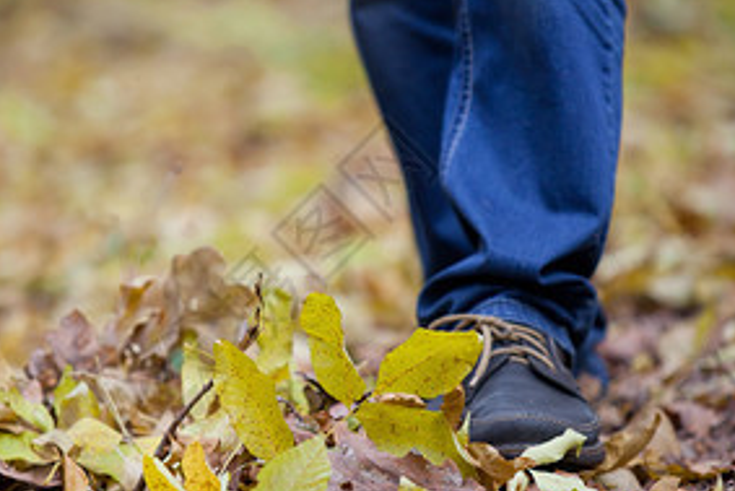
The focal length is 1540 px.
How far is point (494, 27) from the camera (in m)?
1.180
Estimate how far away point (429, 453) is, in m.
1.012
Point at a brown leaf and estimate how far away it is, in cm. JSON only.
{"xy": [11, 471], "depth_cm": 107.8}
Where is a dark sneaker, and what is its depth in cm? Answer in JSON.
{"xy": [525, 390], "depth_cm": 108.4}
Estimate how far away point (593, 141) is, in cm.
115.7
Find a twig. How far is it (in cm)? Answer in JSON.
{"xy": [170, 435], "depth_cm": 106.0}
